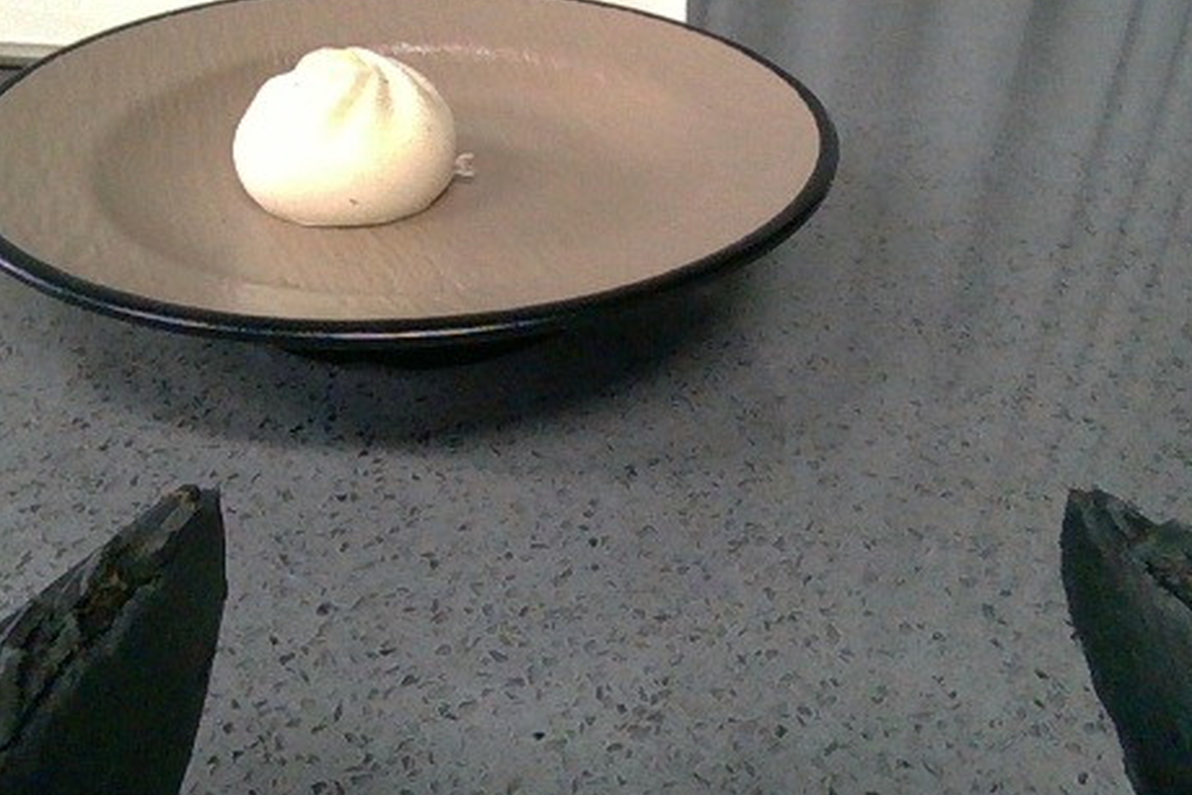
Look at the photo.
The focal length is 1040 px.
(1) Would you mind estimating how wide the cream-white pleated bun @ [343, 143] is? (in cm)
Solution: 5.5 centimetres
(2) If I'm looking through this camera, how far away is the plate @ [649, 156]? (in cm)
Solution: 29.5 centimetres
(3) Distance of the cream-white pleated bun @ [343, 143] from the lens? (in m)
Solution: 0.251 metres
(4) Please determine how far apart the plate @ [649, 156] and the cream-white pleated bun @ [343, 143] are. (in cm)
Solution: 9.0 centimetres
